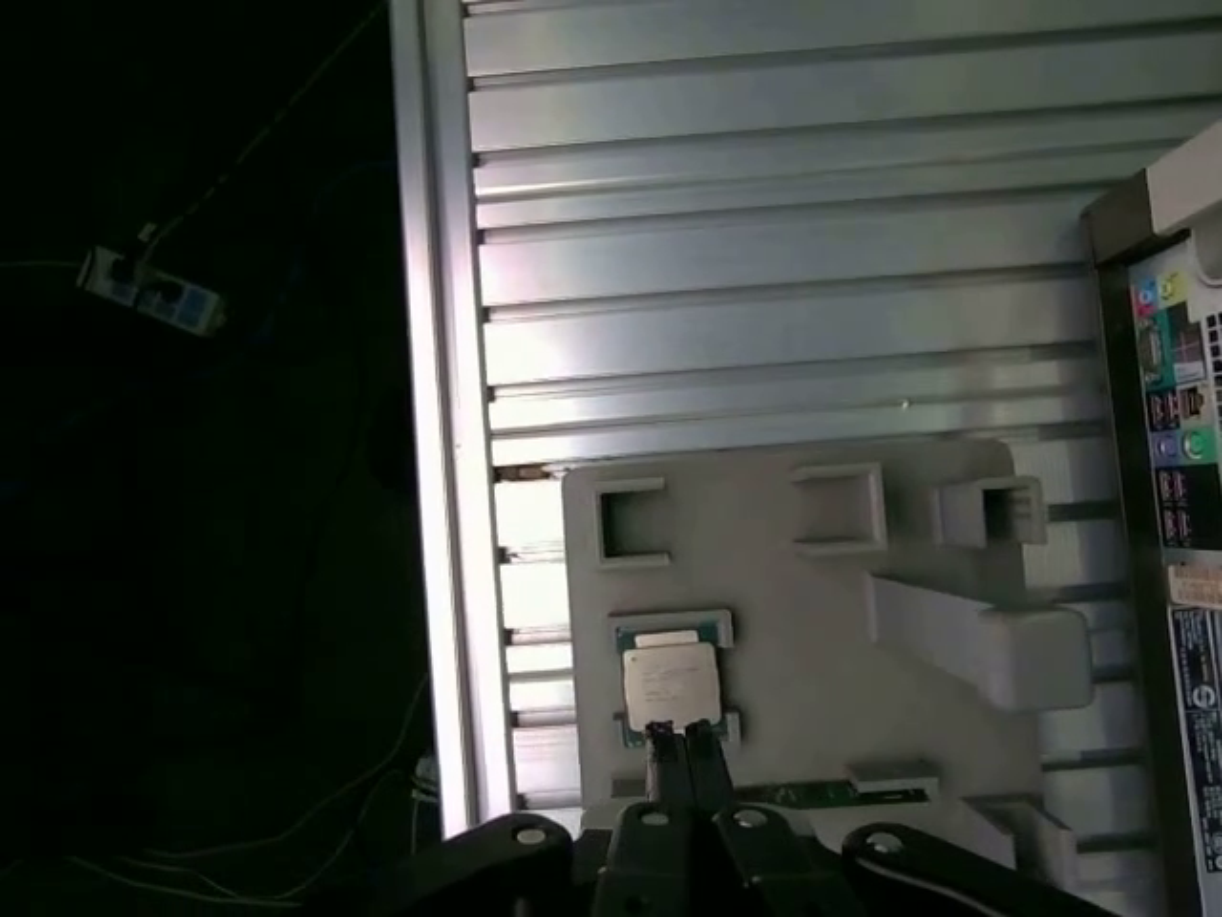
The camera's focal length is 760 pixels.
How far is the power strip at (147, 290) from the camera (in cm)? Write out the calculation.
Real size ≈ 24.6 cm
Endpoints: (84, 265), (223, 320)
Size in pixels = √((223 - 84)² + (320 - 265)²) = 149 px
Depth = focal length · real size / size in pixels = 760 · 24.6 / 149 = 125.5 cm
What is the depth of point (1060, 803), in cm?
35.8
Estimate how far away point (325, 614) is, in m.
1.19
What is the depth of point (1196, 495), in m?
0.32
